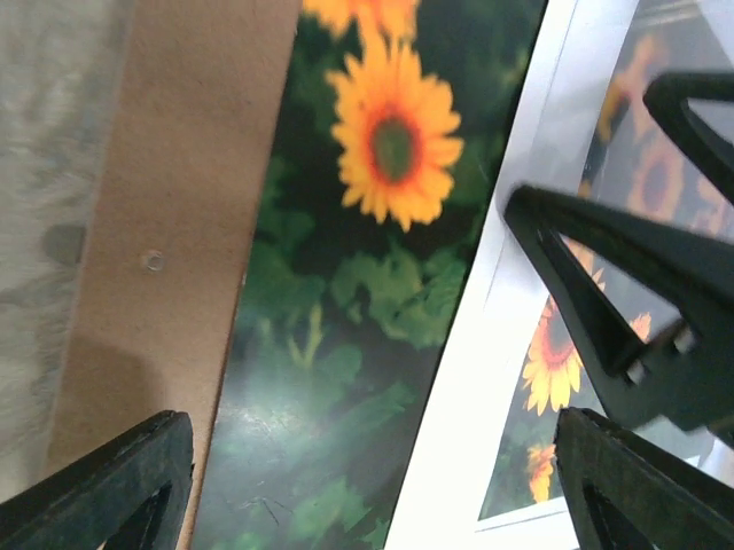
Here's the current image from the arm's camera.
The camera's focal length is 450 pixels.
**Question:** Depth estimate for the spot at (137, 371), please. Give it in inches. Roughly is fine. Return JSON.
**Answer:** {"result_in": 4}

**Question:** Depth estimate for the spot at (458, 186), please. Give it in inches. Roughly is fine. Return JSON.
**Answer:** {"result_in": 6}

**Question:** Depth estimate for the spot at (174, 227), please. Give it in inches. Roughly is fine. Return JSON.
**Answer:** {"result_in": 4}

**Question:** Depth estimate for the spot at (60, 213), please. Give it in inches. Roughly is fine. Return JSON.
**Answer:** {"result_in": 3}

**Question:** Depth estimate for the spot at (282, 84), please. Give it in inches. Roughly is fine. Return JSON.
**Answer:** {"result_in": 4}

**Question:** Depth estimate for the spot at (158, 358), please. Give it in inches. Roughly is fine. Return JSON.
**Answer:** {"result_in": 4}

